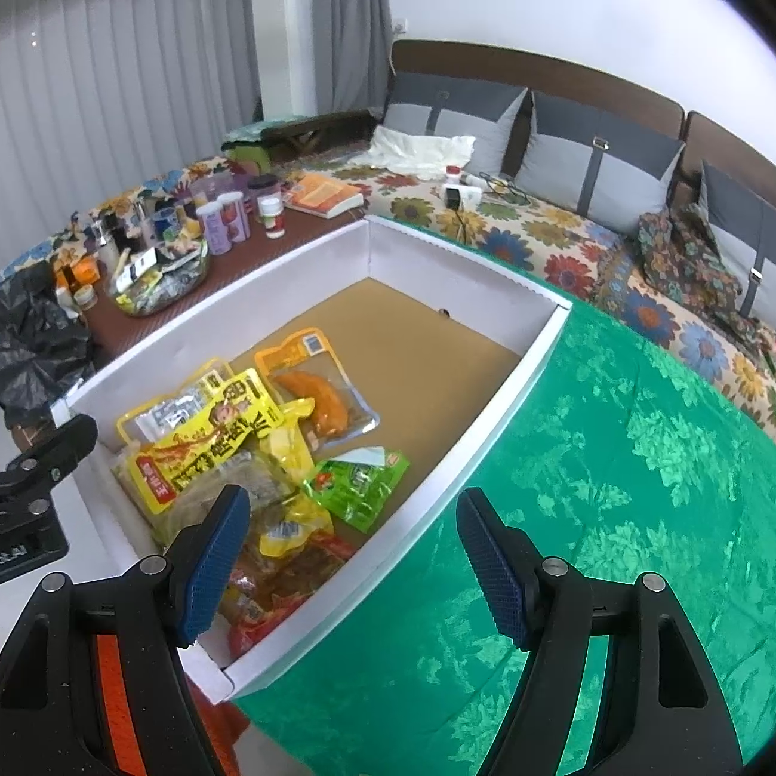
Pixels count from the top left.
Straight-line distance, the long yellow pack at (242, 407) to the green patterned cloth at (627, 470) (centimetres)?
Looks like 44.0 centimetres.
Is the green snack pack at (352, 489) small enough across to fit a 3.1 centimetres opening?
no
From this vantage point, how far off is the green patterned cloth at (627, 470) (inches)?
I'd say 13.1 inches.
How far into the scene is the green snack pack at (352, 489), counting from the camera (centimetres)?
Estimated at 33.0 centimetres.
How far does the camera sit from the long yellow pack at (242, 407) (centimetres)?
Roughly 35.9 centimetres from the viewpoint.
